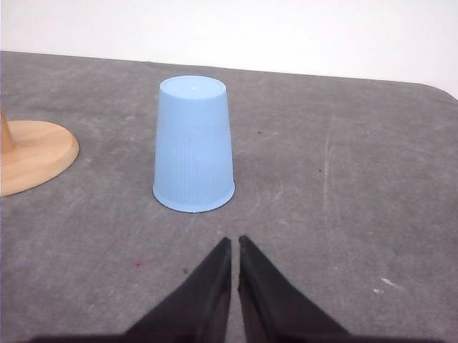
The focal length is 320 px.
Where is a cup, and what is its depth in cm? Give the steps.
Position in the image: (193, 164)
Opposite edges: (193, 76), (193, 211)
Apparent span = 211 - 76 = 135 px
Actual span ≈ 12.5 cm
Depth = focal length × actual span / apparent span = 320 × 12.5 / 135 = 29.6 cm
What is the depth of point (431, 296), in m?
0.244
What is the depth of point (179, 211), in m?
0.306
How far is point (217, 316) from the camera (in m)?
0.082
